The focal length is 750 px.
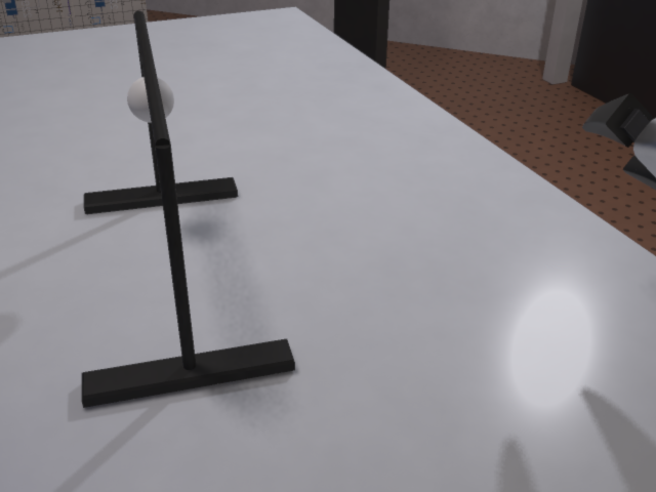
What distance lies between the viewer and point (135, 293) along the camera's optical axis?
26.84 inches

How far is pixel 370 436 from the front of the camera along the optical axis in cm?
54.1

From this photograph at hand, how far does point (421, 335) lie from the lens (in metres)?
0.64

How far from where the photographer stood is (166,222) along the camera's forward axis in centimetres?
50.9

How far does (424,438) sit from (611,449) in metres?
0.13

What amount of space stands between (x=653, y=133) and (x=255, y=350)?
343 mm

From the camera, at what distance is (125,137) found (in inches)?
37.51

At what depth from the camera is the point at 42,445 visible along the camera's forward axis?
53.4 centimetres

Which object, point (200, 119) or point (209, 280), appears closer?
point (209, 280)

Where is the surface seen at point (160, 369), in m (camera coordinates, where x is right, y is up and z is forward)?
(-0.129, -0.095, 0.581)

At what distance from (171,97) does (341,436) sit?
340 mm

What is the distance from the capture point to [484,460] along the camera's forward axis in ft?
1.71

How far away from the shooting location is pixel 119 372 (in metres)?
0.58

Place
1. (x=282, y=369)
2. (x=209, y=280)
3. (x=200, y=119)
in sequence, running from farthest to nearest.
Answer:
(x=200, y=119)
(x=209, y=280)
(x=282, y=369)

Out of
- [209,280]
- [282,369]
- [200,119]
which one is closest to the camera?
[282,369]

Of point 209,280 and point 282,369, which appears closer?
point 282,369

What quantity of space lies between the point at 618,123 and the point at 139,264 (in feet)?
1.45

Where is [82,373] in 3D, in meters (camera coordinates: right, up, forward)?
(-0.187, -0.097, 0.579)

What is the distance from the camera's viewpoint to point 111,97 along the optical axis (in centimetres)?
106.0

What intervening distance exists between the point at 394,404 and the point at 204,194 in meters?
0.35

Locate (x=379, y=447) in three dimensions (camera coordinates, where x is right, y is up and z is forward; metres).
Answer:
(0.037, -0.143, 0.532)

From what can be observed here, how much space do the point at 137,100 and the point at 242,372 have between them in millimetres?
262
